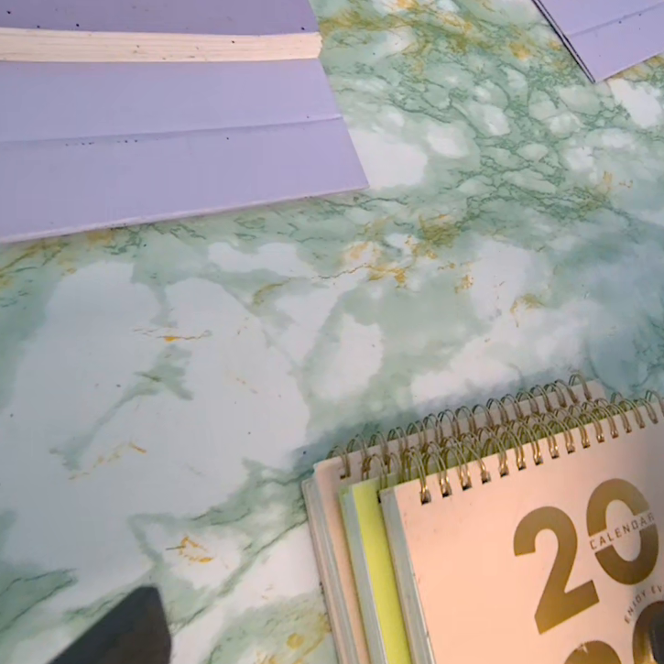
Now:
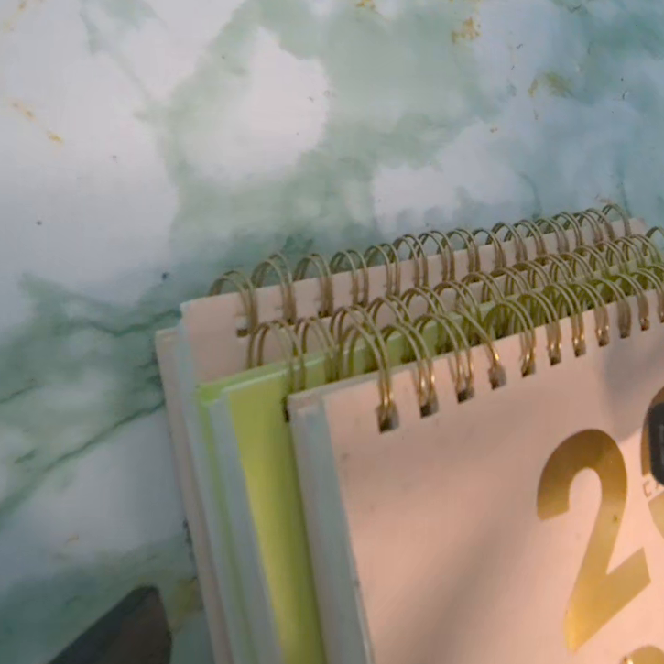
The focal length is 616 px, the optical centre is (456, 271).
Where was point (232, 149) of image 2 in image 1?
[333, 381]
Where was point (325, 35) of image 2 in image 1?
[379, 309]
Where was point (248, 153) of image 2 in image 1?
[342, 381]
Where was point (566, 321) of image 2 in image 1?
[527, 446]
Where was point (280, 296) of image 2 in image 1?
[361, 456]
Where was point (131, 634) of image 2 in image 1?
on the gripper
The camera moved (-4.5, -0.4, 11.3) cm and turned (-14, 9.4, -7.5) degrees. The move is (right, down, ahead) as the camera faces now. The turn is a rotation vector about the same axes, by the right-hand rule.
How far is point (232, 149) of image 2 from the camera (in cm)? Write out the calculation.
Match in image 1: (333, 381)
Lens distortion: small, but non-square pixels can throw off triangulation
Depth: about 13.4 cm
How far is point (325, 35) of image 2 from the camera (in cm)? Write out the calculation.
Match in image 1: (379, 309)
Lens distortion: small, but non-square pixels can throw off triangulation
Depth: about 15.3 cm
